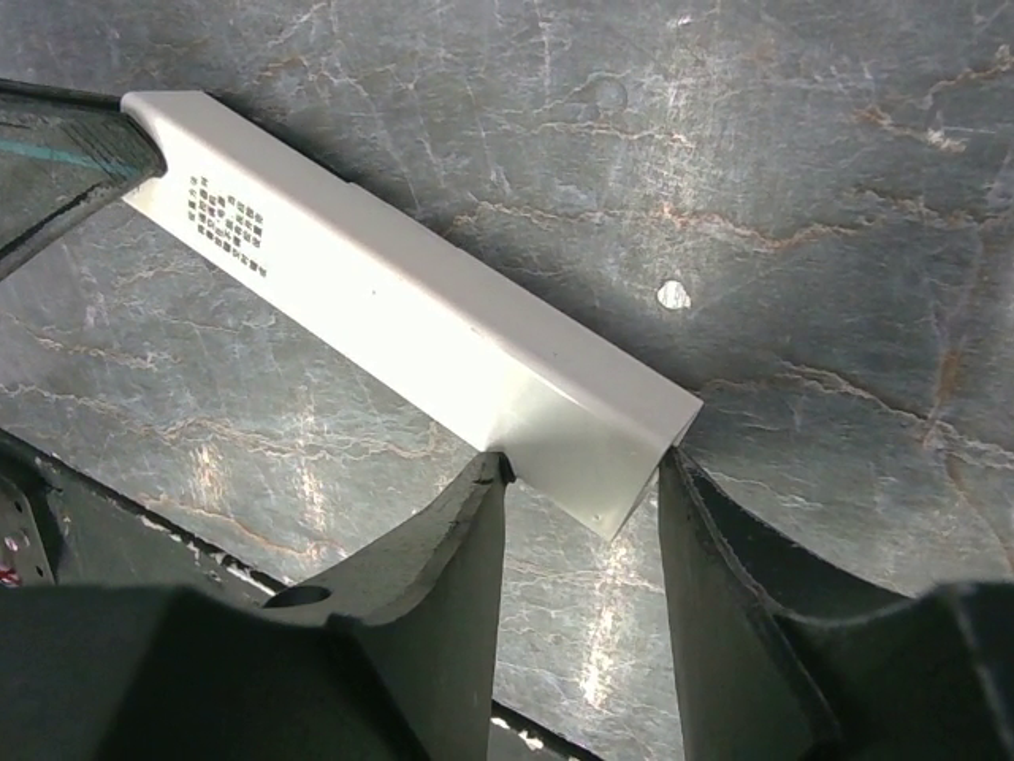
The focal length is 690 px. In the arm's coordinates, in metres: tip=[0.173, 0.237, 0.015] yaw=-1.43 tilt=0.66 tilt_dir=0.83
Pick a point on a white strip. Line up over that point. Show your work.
White strip: at (510, 373)
Where the gripper would land: (582, 461)
Offset right in the image: about -0.010 m
Offset up in the image: about 0.023 m
Image right, in the arm's axes = (cos(yaw), sin(yaw)) = (cos(-1.43), sin(-1.43)) = (0.140, -0.990)
Image up, in the arm's axes = (-sin(yaw), cos(yaw)) = (0.990, 0.140)
Move = offset right * image right + offset up * image up = -0.010 * (0.140, -0.990) + 0.023 * (0.990, 0.140) = (0.021, 0.013) m
Goal = tip + move = (0.173, 0.237) + (0.021, 0.013) = (0.194, 0.250) m
Length of the move = sqrt(0.021^2 + 0.013^2) = 0.025 m
Lined up before moving (within 0.02 m)? 0.025 >= 0.02, so no
